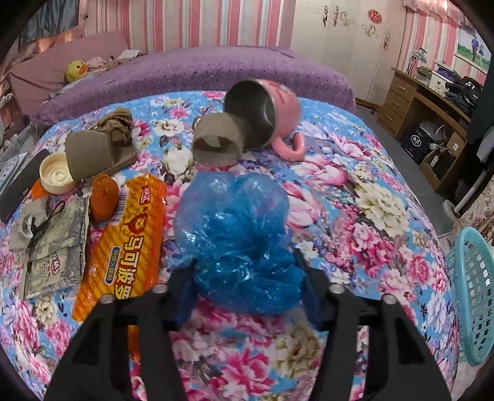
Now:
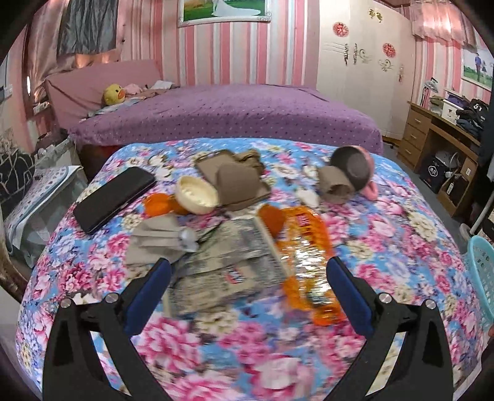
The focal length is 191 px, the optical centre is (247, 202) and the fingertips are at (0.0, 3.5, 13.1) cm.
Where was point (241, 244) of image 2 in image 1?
[68, 229]
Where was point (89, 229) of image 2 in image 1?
[4, 218]
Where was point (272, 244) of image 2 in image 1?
[86, 231]
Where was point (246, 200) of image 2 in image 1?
[101, 172]
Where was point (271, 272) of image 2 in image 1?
[75, 268]
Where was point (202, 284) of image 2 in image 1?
[38, 271]
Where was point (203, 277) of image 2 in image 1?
[39, 264]
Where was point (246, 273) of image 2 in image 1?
[61, 264]
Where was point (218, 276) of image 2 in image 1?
[47, 264]
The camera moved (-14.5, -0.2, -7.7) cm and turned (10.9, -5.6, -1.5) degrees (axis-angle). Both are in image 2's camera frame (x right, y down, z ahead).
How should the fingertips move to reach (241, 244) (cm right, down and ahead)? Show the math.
Same point in image 1: (68, 229)
Lens distortion: too large to triangulate
Depth by eye ≈ 19.9 cm
Right of the camera = (x - centre x) · depth / focal length = (241 - 247) · 19.9 / 191 = -0.6 cm
Down from the camera = (y - centre y) · depth / focal length = (244 - 202) · 19.9 / 191 = 4.4 cm
From the fingertips = (right, down, depth) - fingertips = (-0.6, 4.4, 19.9) - (0.0, 3.5, 13.1) = (-0.6, 0.9, 6.8) cm
Between the fingers? no
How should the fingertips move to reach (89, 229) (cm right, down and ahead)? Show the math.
Same point in image 1: (4, 218)
Lens distortion: too large to triangulate
Depth by eye ≈ 19.9 cm
Right of the camera ≈ -22.4 cm
Down from the camera ≈ 3.7 cm
From the fingertips = (right, down, depth) - fingertips = (-22.4, 3.7, 19.9) - (0.0, 3.5, 13.1) = (-22.4, 0.2, 6.8) cm
Between the fingers? no
